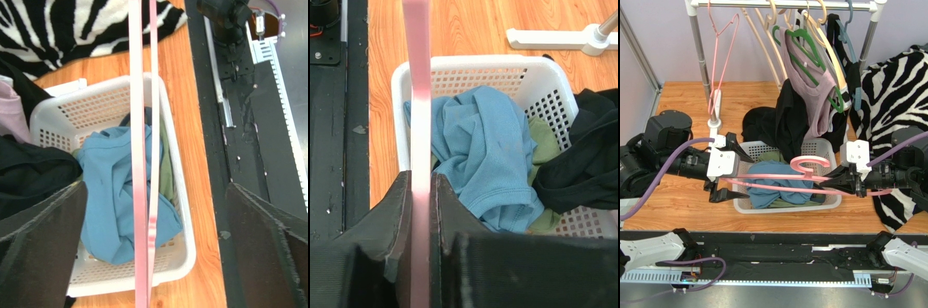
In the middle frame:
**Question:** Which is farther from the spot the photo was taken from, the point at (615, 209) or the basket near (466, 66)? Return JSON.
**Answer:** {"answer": "basket near (466, 66)"}

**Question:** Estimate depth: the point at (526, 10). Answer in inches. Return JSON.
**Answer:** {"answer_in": 27.3}

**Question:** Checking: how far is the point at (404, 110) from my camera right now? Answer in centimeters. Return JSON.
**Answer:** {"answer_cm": 44.2}

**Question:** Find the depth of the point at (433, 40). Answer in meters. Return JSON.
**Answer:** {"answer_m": 0.612}

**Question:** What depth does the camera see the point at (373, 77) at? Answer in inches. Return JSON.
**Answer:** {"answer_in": 21.9}

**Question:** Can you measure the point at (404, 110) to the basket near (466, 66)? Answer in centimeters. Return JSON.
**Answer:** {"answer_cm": 11.8}

